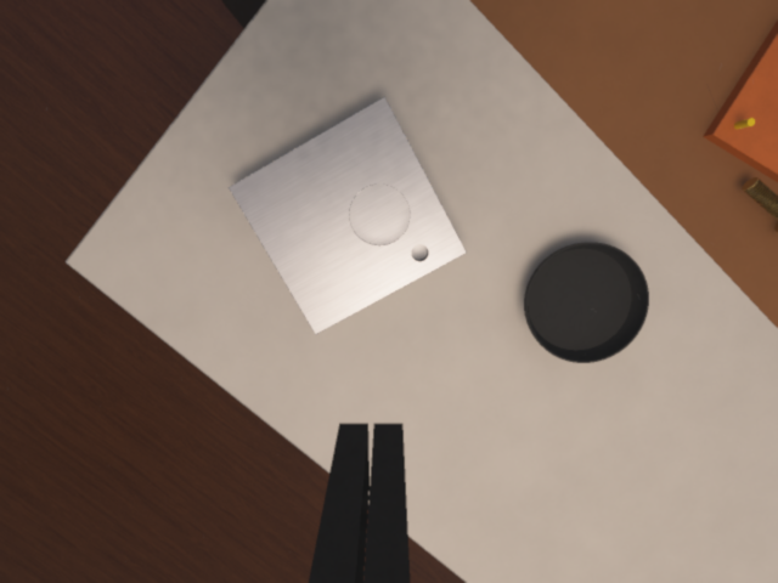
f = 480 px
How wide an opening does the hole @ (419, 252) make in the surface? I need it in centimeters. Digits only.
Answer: 1.2
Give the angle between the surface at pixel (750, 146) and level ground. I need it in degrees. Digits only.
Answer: 0
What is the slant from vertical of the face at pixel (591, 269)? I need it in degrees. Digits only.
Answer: 90
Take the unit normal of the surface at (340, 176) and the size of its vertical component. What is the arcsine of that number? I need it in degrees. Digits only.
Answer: 90
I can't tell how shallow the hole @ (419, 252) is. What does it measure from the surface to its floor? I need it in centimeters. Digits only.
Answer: 1.3
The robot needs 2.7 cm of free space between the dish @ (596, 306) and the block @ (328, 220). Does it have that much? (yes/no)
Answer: Yes
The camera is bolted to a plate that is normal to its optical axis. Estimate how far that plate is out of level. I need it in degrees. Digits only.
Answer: 9
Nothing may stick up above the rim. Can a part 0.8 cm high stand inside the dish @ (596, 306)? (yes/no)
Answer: Yes
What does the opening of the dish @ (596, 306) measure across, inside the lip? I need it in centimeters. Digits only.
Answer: 8.8
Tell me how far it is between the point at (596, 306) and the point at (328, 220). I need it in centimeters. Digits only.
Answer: 21.3
